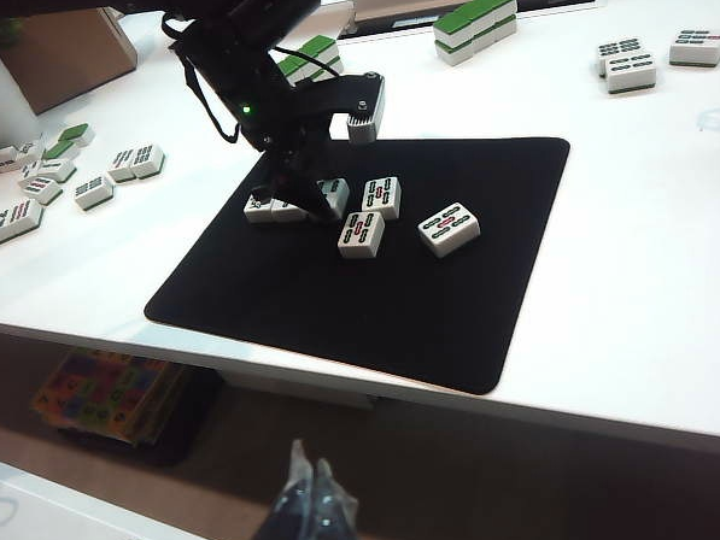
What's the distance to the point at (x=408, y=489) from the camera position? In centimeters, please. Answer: Approximately 116.0 cm.
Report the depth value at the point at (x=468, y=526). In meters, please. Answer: The point at (x=468, y=526) sits about 1.077 m away.
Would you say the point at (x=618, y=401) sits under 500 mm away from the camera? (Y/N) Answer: Y
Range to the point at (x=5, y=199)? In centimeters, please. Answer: Close to 83.5 cm.
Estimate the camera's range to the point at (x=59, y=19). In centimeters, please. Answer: Roughly 95.4 cm from the viewpoint.
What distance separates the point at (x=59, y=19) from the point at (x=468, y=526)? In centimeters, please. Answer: I'd say 119.3 cm.
